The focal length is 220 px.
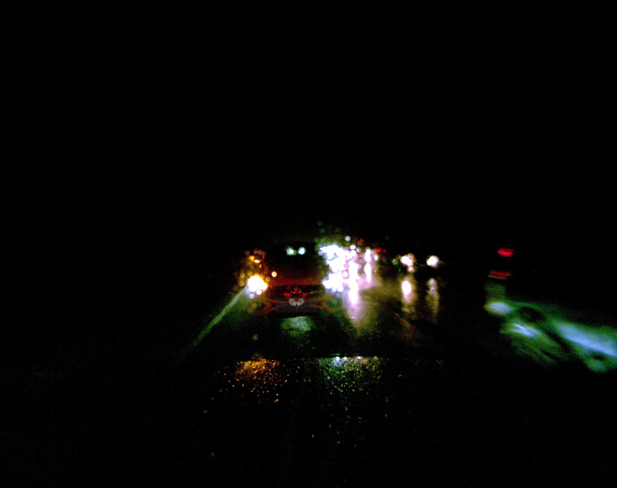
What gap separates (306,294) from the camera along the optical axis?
12.3 feet

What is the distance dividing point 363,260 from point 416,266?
9.87 metres

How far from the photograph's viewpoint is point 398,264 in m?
11.5

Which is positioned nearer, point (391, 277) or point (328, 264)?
point (328, 264)

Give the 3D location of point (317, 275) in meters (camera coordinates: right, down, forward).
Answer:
(0.16, 0.59, 4.47)

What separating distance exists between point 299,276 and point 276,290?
0.64 meters

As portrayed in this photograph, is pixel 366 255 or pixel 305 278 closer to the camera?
pixel 305 278

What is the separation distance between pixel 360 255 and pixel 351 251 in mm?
1031

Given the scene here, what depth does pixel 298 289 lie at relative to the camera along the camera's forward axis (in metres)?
3.81

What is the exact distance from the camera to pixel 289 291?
3.74 m

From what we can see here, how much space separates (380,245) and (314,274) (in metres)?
65.9

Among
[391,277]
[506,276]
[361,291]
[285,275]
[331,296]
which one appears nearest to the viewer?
[506,276]

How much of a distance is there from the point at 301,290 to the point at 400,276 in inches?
342

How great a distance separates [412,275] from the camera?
11058mm

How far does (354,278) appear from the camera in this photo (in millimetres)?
8164

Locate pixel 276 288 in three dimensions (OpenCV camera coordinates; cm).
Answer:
(-60, 74, 385)

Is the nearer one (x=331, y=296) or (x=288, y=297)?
(x=288, y=297)

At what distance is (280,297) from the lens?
3742 millimetres

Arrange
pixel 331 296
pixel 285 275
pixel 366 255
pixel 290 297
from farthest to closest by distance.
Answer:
1. pixel 366 255
2. pixel 285 275
3. pixel 331 296
4. pixel 290 297

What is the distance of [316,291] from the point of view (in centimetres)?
383

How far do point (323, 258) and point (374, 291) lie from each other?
3.16 meters

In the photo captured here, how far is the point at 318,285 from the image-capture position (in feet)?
13.1

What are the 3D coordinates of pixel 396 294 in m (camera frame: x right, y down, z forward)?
(2.66, 1.48, 6.67)
